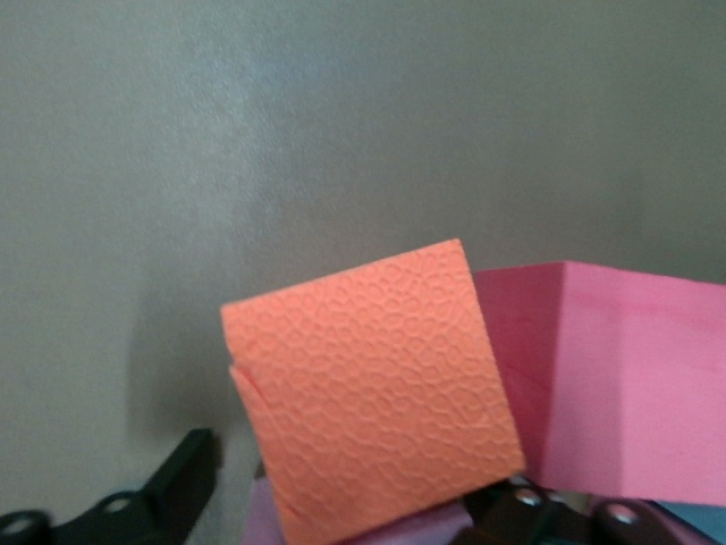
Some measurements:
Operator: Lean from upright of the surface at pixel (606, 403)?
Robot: Approximately 89°.
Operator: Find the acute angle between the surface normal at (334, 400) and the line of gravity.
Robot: Approximately 4°.
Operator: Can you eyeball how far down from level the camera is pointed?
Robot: Approximately 81°.
